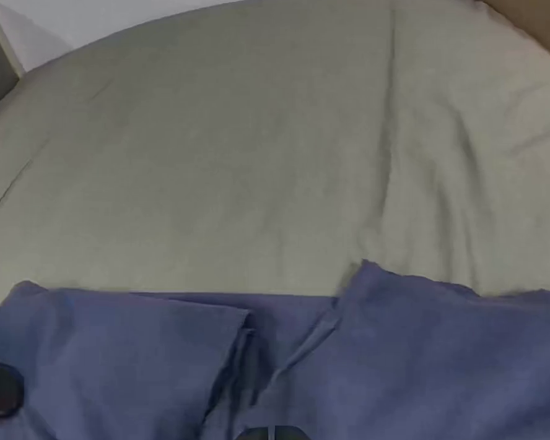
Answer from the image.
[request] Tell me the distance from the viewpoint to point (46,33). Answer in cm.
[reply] 93.1 cm
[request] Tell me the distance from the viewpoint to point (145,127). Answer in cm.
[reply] 42.5 cm
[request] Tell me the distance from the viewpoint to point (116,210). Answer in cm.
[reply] 32.0 cm
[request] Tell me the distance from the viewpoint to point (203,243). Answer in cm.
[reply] 27.1 cm
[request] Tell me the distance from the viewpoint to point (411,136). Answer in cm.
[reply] 33.1 cm
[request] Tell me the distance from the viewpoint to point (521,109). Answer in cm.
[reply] 36.0 cm
